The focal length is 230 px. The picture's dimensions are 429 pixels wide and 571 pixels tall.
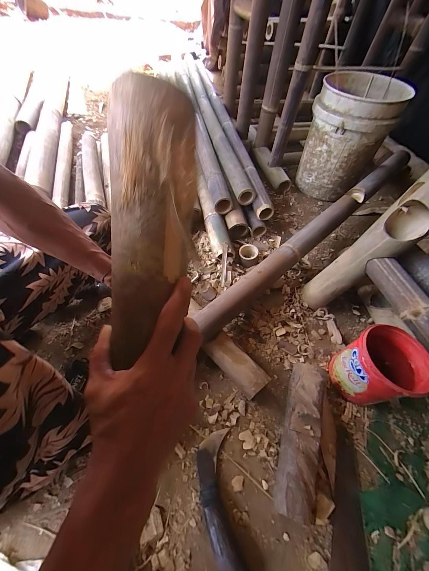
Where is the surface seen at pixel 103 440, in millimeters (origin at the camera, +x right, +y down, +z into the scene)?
(-83, 117, 169)

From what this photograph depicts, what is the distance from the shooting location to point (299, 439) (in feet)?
1.444

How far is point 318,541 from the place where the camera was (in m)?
0.406

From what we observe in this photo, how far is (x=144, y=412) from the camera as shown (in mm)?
172

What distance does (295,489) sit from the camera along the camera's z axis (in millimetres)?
401

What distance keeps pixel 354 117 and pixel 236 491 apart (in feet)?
3.589

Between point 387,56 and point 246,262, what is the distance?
149.1cm

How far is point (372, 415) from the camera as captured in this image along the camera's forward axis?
0.520m

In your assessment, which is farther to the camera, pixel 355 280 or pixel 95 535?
pixel 355 280

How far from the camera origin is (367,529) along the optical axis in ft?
1.366

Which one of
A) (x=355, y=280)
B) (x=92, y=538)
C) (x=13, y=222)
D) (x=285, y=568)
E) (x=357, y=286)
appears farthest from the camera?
(x=357, y=286)

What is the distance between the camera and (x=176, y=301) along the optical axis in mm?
188

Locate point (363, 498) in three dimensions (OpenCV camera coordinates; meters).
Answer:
(0.292, 0.419, 0.443)

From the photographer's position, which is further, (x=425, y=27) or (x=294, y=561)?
(x=425, y=27)

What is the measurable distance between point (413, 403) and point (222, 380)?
18.20 inches

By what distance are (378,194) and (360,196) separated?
373 mm

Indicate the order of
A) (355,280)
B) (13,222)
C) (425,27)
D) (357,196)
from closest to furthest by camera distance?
(13,222) → (355,280) → (357,196) → (425,27)

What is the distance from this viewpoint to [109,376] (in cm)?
19.5

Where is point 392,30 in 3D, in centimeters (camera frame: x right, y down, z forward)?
(84.7, -121.1, 107.2)

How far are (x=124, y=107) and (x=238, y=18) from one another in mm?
1246

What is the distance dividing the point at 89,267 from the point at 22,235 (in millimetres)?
93

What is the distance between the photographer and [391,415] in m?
0.520

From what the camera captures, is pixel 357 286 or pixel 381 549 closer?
pixel 381 549
